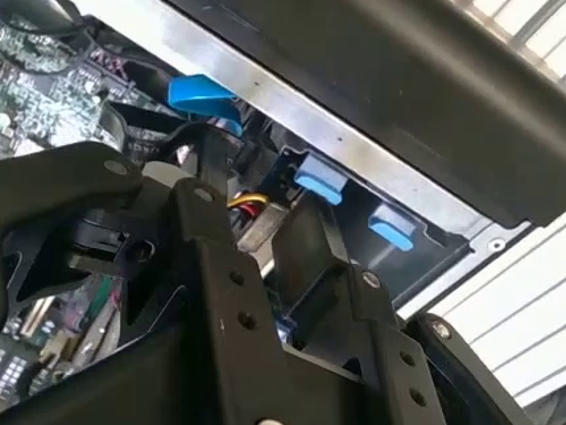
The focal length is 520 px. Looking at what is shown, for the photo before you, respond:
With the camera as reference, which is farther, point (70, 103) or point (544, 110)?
point (70, 103)

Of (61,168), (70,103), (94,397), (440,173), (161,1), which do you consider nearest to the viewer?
(94,397)

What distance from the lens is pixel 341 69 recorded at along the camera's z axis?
13.8 cm

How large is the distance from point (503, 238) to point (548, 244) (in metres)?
0.24

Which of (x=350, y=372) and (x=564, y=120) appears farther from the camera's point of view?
(x=564, y=120)

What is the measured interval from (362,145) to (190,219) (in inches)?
2.57

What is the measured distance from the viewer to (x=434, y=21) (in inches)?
5.36

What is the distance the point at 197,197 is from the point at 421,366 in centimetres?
5.6

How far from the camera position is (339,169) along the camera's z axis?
0.564 feet

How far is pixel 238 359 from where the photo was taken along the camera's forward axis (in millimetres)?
74

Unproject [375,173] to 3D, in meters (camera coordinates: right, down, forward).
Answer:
(0.027, -0.011, 0.156)

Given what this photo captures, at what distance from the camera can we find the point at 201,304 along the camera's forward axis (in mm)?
83

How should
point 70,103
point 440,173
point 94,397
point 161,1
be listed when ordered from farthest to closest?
point 70,103 > point 440,173 > point 161,1 > point 94,397

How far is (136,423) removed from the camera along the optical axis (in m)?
0.07

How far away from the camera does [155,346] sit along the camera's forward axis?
7.8 cm

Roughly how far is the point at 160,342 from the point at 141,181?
0.04 m

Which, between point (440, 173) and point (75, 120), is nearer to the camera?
point (440, 173)

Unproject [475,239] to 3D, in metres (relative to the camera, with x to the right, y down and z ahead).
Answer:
(0.060, 0.008, 0.167)

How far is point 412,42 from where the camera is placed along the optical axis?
135 millimetres

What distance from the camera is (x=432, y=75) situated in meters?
0.14

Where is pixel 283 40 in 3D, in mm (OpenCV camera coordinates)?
(0, -44, 134)

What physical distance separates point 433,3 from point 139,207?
0.298 ft

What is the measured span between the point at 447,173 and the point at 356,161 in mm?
26
